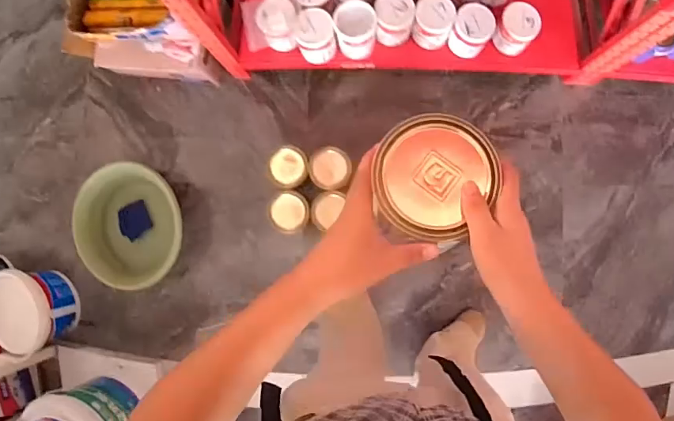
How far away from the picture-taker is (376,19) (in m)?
1.149

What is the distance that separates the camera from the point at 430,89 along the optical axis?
1.449m

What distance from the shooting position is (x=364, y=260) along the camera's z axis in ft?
1.317

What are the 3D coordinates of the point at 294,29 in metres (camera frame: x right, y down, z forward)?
(-0.113, -0.456, 1.169)

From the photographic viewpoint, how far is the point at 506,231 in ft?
1.248

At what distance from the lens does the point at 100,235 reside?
1481 mm

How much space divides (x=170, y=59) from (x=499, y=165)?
1155 mm

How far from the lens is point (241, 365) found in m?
0.389

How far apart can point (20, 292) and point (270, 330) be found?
125.4 cm

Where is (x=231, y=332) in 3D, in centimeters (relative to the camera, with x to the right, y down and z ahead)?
(-8.7, 10.2, 38.7)

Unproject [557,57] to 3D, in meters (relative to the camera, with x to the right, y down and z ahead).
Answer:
(0.676, -0.458, 1.325)

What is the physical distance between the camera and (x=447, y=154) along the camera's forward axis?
41.9 centimetres

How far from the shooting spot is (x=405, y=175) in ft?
1.365

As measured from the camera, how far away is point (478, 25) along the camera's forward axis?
114.9 cm

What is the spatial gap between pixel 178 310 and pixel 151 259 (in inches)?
7.27
